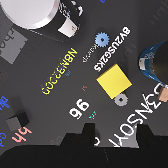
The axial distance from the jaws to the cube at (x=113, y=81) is 9.7 cm.
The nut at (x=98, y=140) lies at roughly 28.2 cm from the camera.
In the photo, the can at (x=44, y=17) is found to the left of the gripper.
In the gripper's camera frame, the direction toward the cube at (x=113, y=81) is up.
